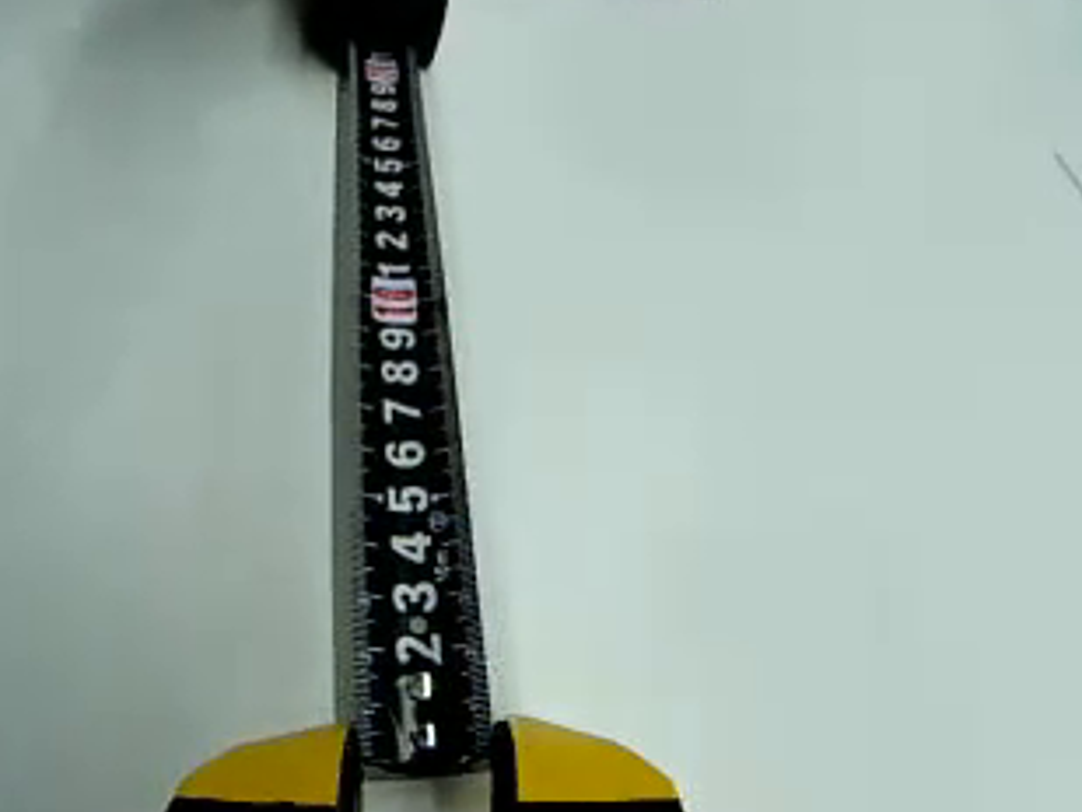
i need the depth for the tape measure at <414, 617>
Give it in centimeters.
13.3 centimeters
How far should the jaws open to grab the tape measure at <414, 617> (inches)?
0.9 inches
